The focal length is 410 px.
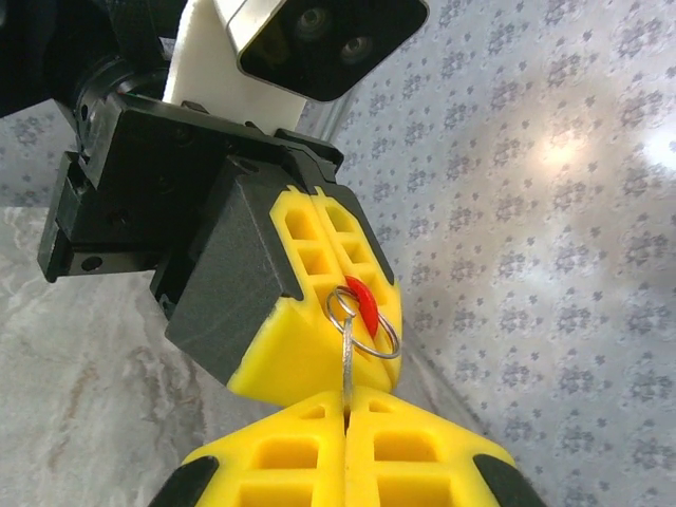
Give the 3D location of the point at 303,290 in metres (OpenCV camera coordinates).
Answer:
(-0.009, 0.009, 0.101)

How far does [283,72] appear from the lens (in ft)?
0.37

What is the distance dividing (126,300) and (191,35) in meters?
0.53

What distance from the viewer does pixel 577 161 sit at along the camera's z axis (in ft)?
1.86

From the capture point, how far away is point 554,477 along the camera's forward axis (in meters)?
0.61

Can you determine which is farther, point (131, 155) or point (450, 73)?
point (450, 73)

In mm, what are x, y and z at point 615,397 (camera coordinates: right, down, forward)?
(369, 192, 547)

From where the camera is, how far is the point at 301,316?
0.10 m

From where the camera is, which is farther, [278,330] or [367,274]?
[367,274]

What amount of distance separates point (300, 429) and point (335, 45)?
9.6 centimetres

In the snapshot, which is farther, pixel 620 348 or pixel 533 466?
pixel 533 466

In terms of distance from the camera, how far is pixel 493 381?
0.67 m

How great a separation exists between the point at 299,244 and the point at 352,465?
6.1 cm

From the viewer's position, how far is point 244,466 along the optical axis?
0.206 ft

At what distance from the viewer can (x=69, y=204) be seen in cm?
11.2

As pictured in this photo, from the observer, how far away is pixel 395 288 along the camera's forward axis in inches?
5.33

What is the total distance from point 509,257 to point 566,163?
0.16 meters

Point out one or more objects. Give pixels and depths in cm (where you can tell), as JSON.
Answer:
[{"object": "keys", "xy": [367, 301], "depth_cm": 11.5}, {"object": "thin silver key blade", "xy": [345, 364]}, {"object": "silver keyring", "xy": [364, 346]}]
